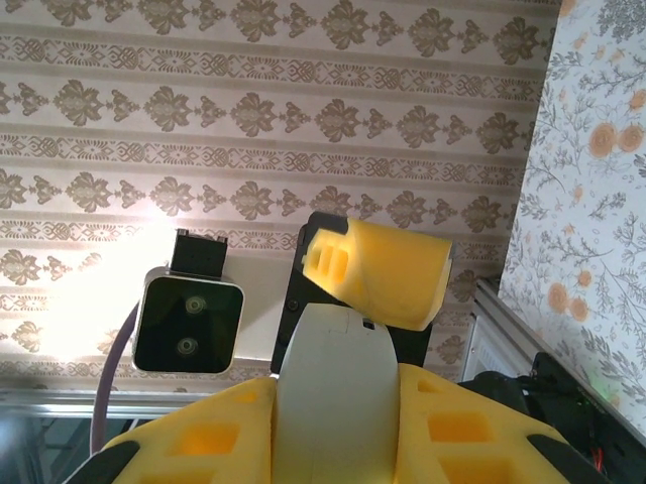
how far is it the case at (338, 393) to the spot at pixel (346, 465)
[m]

~0.013 meters

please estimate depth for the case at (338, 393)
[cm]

~7.9 centimeters

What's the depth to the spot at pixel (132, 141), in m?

~0.638 meters

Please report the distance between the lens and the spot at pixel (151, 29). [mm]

~587 millimeters

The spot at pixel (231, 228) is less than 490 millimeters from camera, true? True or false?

False

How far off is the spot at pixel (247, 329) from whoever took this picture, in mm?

~185 millimeters

